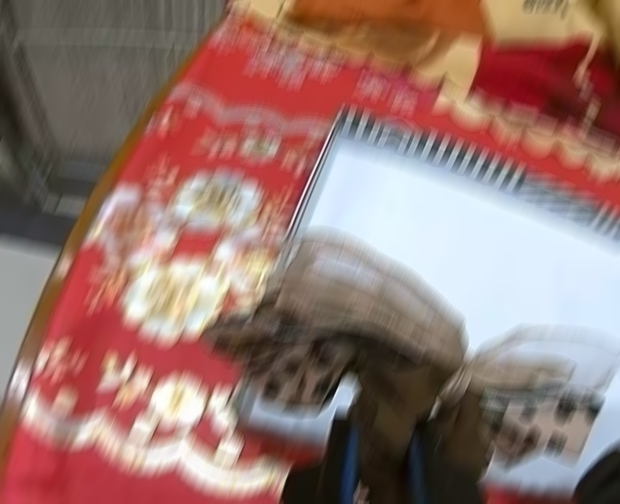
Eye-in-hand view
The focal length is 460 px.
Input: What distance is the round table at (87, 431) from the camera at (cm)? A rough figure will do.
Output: 22 cm
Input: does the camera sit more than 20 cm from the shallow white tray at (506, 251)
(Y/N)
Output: Y
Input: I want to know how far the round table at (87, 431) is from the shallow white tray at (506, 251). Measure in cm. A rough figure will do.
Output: 31 cm
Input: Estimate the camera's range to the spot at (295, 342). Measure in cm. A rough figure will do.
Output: 14 cm
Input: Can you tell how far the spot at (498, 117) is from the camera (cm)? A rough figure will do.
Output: 41 cm
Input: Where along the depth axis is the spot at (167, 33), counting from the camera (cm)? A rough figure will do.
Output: 78 cm
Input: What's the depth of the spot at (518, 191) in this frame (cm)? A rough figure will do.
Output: 34 cm
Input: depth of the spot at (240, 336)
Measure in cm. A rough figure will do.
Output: 13 cm
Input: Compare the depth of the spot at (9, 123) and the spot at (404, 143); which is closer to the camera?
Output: The spot at (404, 143)
